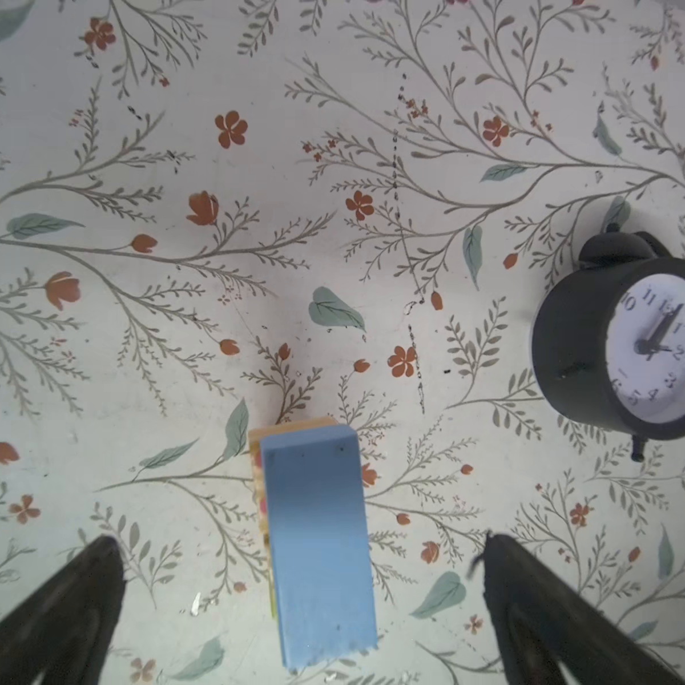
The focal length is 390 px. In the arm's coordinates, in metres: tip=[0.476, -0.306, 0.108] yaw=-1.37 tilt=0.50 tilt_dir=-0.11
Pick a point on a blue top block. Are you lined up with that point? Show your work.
Blue top block: pixel (317, 534)
Going straight down, the gripper lands at: (297, 534)
Gap right in the image ≈ 0.006 m
Gap up in the image ≈ 0.000 m
Image right, in the arm's axes = (cos(yaw), sin(yaw)) = (cos(-1.37), sin(-1.37)) = (0.199, -0.980)
Image up, in the arm's axes = (-sin(yaw), cos(yaw)) = (0.980, 0.199)
Move = gap right · image right + gap up · image up = 0.006 · (0.199, -0.980) + 0.000 · (0.980, 0.199) = (0.001, -0.006) m
Target = tip + move = (0.476, -0.306) + (0.001, -0.006) = (0.477, -0.312) m
Distance to move = √(0.001² + (-0.006)²) = 0.006 m
Lined up (within 0.02 m)? 0.006 < 0.02, so yes
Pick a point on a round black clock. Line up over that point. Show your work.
Round black clock: pixel (634, 350)
Going straight down, the gripper lands at: (297, 534)
Gap right in the image ≈ 0.189 m
Gap up in the image ≈ 0.045 m
Image right, in the arm's axes = (cos(yaw), sin(yaw)) = (cos(-1.37), sin(-1.37)) = (0.199, -0.980)
Image up, in the arm's axes = (-sin(yaw), cos(yaw)) = (0.980, 0.199)
Move = gap right · image right + gap up · image up = 0.189 · (0.199, -0.980) + 0.045 · (0.980, 0.199) = (0.082, -0.176) m
Target = tip + move = (0.476, -0.306) + (0.082, -0.176) = (0.558, -0.482) m
Distance to move = √(0.082² + (-0.176)²) = 0.194 m
Lined up already (within 0.02 m)? 0.194 ≥ 0.02, so no
